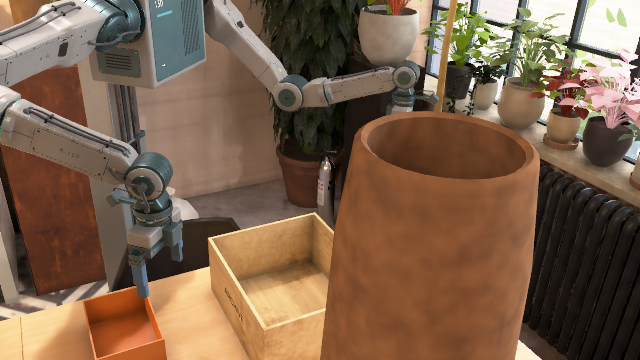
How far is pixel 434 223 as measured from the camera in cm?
45.6

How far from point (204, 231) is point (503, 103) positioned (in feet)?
4.43

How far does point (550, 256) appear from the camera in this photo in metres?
1.98

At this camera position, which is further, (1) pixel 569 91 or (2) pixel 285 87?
(1) pixel 569 91

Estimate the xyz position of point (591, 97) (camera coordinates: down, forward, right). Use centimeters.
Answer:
(-26.4, 176.7, 86.9)

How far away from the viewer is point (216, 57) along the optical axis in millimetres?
2961

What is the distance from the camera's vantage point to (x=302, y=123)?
2.83m

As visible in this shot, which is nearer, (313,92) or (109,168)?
(109,168)

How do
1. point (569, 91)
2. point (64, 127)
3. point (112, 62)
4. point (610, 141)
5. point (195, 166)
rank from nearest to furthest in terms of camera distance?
point (64, 127)
point (112, 62)
point (610, 141)
point (569, 91)
point (195, 166)

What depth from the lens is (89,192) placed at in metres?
2.33

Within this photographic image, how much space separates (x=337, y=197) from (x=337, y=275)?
2752 mm

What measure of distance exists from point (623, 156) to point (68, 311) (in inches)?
70.51

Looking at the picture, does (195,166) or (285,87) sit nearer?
(285,87)

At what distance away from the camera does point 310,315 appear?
3.463 feet

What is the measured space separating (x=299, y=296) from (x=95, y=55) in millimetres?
801

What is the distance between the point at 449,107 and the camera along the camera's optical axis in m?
2.45

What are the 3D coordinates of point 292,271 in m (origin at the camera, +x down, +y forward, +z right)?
(0.234, 1.413, -0.070)

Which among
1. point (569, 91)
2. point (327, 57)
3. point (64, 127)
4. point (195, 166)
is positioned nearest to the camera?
point (64, 127)

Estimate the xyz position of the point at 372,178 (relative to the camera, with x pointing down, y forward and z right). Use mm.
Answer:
(-1, 479, 46)

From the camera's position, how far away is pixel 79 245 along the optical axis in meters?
2.40

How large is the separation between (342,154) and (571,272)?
146.4cm

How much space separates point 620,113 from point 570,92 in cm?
21.7

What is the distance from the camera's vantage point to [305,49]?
8.782 ft
